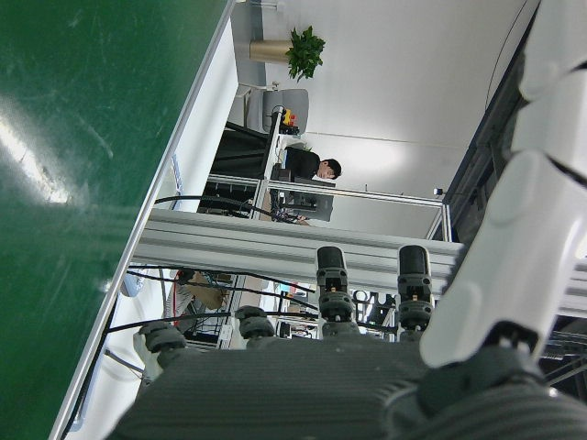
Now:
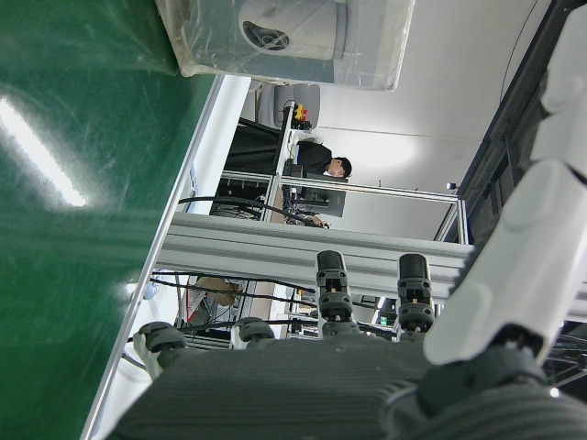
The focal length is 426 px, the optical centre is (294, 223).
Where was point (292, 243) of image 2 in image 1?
[268, 239]
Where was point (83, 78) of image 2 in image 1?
[61, 77]
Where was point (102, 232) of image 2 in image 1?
[79, 220]
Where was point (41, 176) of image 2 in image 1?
[21, 165]
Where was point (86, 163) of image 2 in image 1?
[64, 156]
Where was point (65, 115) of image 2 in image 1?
[44, 110]
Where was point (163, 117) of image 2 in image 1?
[140, 116]
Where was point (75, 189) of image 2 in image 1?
[53, 179]
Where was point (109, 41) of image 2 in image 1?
[87, 44]
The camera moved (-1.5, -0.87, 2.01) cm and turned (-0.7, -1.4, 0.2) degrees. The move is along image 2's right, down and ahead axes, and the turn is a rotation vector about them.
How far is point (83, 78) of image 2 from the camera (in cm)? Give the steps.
Match in image 1: (61, 77)
Lens distortion: small
Corrected for the turn = (61, 77) rotated by (0.7, 1.4, -0.2) degrees = (73, 74)
Parallax in x = 73 − 83 = -10 px
Pixels from centre = 73 − 294 = -221 px
Depth = (focal length × move right − pixels from centre × move ahead) ÷ parallax = (426 × (-1.5) − (-221) × 2.01) ÷ (-10) = (-639 − (-444.21)) ÷ (-10) = -194.79 ÷ (-10) = 19.5 cm
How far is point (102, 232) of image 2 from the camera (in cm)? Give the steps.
Match in image 1: (79, 220)
Lens distortion: small
Corrected for the turn = (79, 220) rotated by (0.7, 1.4, -0.2) degrees = (92, 216)
Parallax in y = 216 − 232 = -16 px
Pixels from centre = 216 − 223 = -7 px
Depth = (focal length × move down − pixels from centre × move ahead) ÷ parallax = (426 × (-0.87) − (-7) × 2.01) ÷ (-16) = (-370.62 − (-14.07)) ÷ (-16) = -356.55 ÷ (-16) = 22.3 cm
